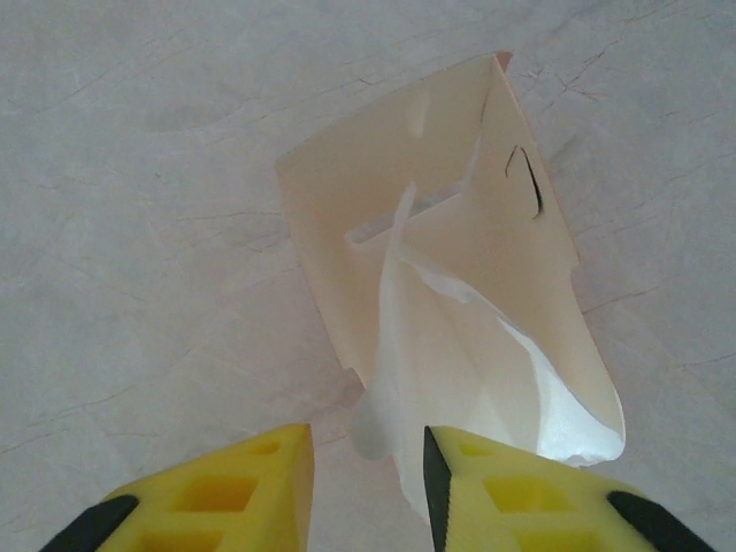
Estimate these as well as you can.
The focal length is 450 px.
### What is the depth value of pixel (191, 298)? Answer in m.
The depth of pixel (191, 298) is 0.206 m.

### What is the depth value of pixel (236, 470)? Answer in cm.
The distance between the lens and pixel (236, 470) is 7.1 cm.

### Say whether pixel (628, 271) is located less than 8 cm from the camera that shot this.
no

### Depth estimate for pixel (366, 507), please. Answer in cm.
Pixel (366, 507) appears at a camera distance of 19.1 cm.

